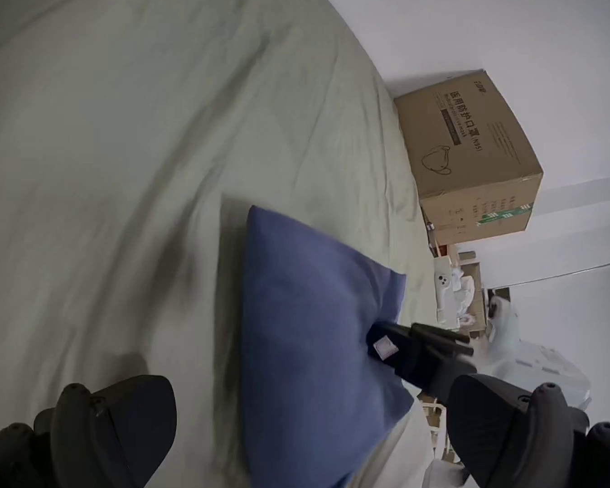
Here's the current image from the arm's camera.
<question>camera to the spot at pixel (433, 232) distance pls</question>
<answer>Approximately 1.081 metres</answer>
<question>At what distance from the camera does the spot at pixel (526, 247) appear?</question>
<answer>Approximately 2.338 metres</answer>
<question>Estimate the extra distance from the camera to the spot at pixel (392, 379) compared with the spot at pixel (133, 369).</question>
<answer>Approximately 0.141 metres</answer>
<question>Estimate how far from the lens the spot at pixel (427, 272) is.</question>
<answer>Approximately 0.707 metres</answer>
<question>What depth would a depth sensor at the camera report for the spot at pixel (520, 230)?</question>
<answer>Approximately 0.985 metres</answer>
